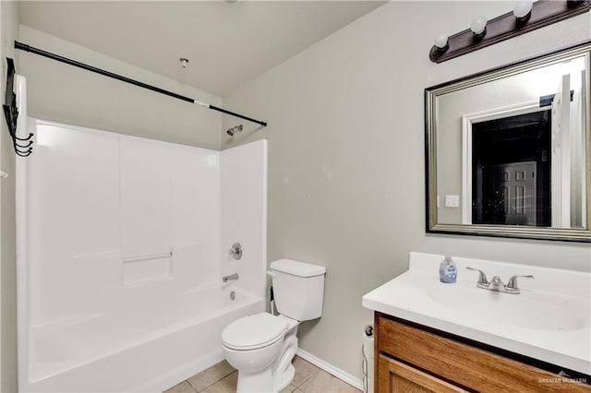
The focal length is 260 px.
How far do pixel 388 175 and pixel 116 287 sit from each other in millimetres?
2234

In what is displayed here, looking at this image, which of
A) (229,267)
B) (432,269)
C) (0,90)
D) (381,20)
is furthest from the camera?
(229,267)

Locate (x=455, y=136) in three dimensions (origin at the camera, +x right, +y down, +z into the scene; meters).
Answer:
(0.84, -0.31, 1.35)

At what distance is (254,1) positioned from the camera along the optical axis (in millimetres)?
1559

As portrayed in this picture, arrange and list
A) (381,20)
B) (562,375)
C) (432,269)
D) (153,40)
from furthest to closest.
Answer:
(153,40) > (381,20) > (432,269) > (562,375)

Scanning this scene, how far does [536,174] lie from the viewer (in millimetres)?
1129

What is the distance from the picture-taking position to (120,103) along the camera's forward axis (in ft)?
7.34

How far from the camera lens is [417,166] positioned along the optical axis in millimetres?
1454

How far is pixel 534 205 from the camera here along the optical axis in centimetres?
113

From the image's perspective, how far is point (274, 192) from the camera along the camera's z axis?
2.25m

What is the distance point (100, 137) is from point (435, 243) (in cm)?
248

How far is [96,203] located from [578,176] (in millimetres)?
2862

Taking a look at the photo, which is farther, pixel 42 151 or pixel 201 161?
pixel 201 161

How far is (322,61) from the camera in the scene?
1.91 m

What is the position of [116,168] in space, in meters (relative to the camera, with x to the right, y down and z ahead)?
(-1.46, -0.23, 2.10)

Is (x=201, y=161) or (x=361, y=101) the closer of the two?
(x=361, y=101)

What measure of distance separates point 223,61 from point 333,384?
2.62 meters

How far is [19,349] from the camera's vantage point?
4.38ft

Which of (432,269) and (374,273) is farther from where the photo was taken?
(374,273)

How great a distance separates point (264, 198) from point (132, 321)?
4.89 feet

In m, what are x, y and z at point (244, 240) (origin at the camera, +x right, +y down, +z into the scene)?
(-0.49, 0.42, 2.47)

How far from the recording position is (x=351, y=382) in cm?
170

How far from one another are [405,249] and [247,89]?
2059mm
